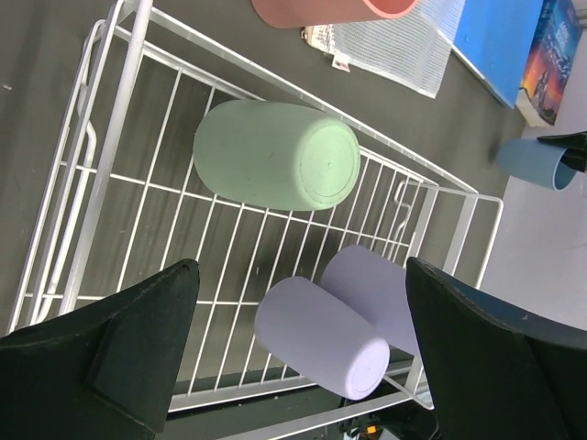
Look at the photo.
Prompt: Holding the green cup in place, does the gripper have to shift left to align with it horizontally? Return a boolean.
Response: True

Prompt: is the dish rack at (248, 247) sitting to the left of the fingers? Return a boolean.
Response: True

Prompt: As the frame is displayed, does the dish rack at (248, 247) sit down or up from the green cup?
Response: down

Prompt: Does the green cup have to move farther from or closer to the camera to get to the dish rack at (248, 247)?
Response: farther

